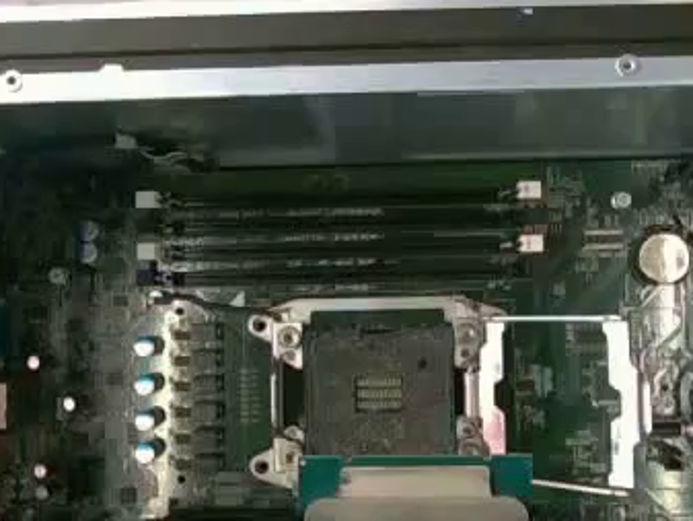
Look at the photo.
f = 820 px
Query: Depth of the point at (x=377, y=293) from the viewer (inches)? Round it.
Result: Its depth is about 13in.
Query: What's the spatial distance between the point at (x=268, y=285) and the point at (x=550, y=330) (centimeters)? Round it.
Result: It comes to 11cm.
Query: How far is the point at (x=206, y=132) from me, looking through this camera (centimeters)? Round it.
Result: It's about 28cm away.
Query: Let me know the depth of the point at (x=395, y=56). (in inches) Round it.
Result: Maybe 7in.
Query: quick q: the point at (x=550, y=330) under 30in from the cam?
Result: Yes
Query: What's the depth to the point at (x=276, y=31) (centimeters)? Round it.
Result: The camera is 18cm from the point at (x=276, y=31).
